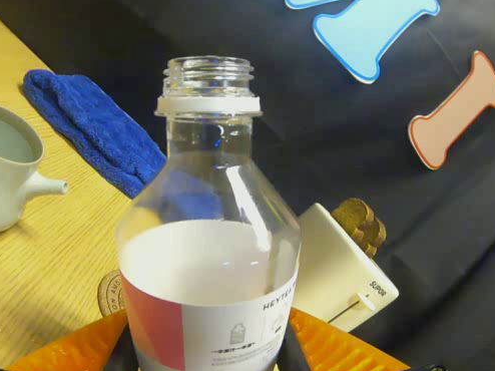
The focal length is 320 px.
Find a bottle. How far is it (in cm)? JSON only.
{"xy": [208, 228], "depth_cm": 8.3}
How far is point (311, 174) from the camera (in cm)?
50.3
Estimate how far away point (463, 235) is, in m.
0.525
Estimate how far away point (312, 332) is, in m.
0.106
